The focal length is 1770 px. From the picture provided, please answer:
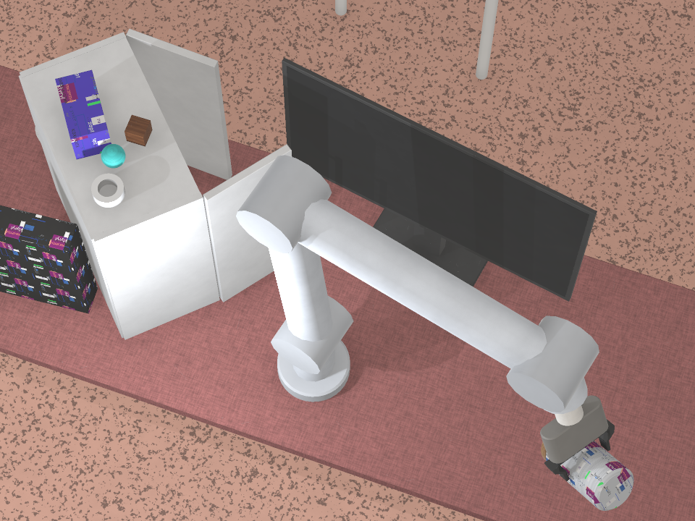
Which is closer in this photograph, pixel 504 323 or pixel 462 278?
pixel 504 323

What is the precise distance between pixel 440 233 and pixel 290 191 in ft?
2.076

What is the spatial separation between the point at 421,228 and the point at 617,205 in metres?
0.988

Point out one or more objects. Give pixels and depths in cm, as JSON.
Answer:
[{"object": "ball", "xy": [113, 155], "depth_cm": 285.6}, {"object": "jar", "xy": [598, 476], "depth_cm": 274.6}]

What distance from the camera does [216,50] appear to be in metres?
4.238

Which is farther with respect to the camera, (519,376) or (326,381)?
(326,381)

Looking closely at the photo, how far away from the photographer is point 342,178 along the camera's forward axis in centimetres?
318.7

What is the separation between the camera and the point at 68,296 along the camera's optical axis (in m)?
3.191

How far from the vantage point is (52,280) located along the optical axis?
123.56 inches

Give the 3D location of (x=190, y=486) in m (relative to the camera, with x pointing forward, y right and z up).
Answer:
(3.794, -0.338, -0.486)

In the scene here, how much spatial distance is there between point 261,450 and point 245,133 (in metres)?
0.780

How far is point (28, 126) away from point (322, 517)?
1047 millimetres

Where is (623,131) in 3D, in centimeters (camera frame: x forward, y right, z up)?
(415.0, 64.9, 30.4)

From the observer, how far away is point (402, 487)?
3115 millimetres

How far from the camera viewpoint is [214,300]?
3.251 metres

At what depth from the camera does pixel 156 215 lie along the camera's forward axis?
2854mm

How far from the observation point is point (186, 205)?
9.398ft

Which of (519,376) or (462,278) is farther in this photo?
(462,278)
